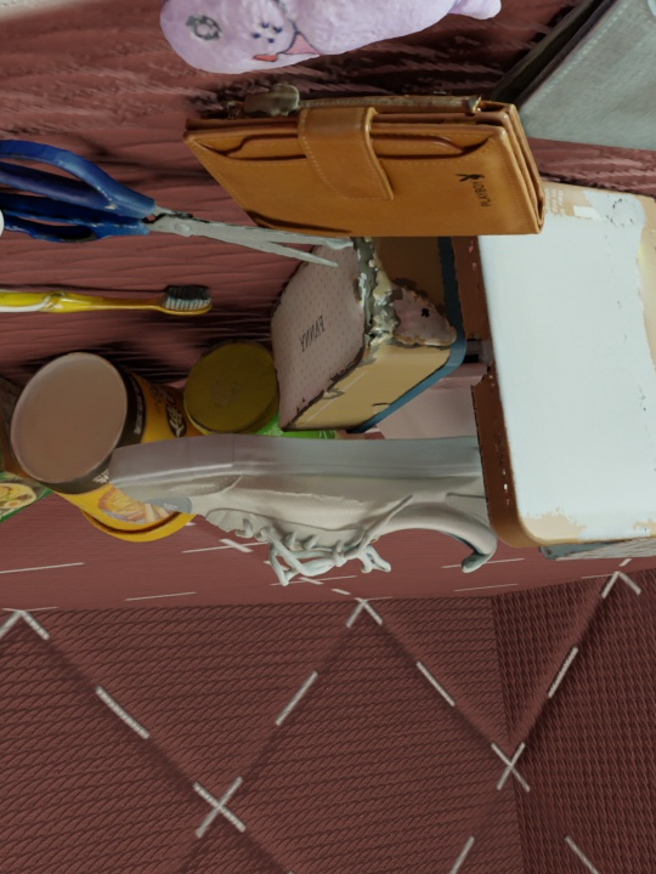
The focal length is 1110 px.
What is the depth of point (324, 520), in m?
0.64
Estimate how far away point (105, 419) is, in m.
0.72
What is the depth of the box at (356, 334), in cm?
62.4
